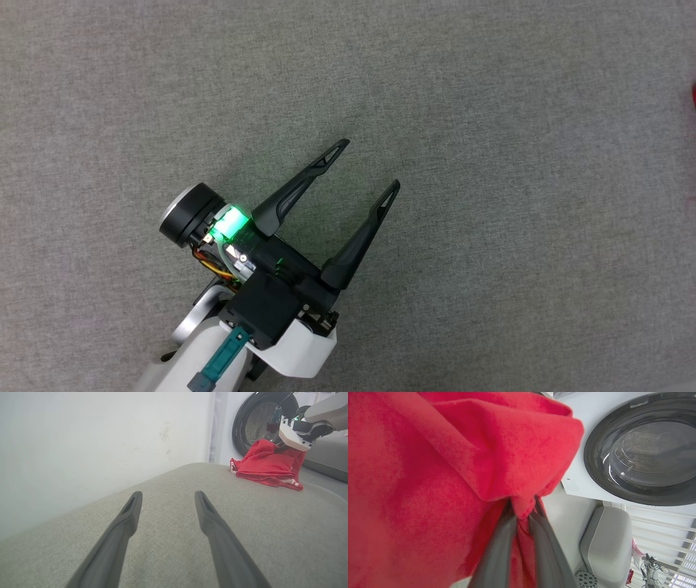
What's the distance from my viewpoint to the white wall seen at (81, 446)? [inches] About 16.5 inches.
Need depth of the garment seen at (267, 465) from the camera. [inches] About 14.0 inches.
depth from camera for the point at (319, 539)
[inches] About 7.4 inches.
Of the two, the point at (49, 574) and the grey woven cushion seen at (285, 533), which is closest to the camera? The point at (49, 574).
